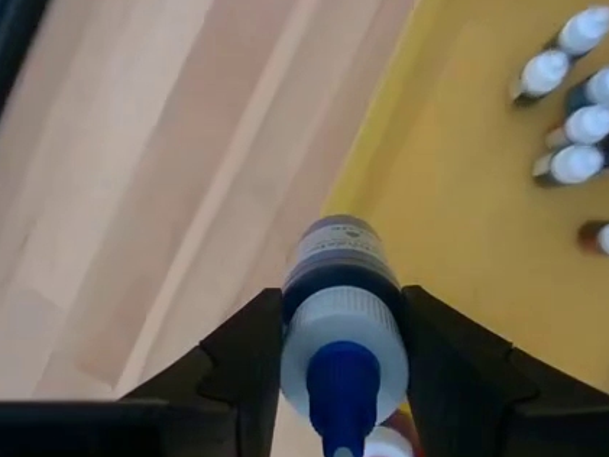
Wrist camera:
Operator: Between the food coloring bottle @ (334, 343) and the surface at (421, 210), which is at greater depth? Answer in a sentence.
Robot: That would be the surface at (421, 210).
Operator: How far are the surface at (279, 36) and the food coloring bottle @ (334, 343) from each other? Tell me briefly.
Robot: Roughly 236 mm in a straight line.
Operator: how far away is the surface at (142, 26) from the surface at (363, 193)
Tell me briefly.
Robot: ~173 mm
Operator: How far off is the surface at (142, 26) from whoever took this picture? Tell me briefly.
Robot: 292 mm, roughly.
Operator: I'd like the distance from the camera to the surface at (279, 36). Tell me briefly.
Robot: Estimated at 283 mm.
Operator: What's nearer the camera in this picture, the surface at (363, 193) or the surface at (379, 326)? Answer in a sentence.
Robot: I'd say the surface at (379, 326).
